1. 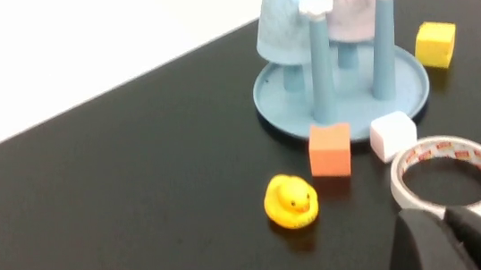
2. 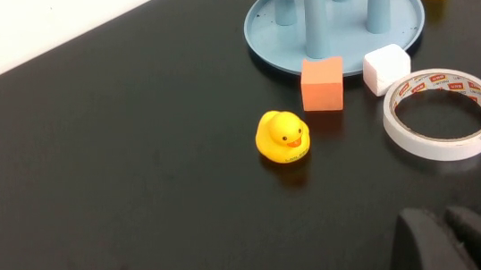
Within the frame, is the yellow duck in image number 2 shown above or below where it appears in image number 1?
above
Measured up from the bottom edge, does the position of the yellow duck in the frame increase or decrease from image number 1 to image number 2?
increase
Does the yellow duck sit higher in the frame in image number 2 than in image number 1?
yes
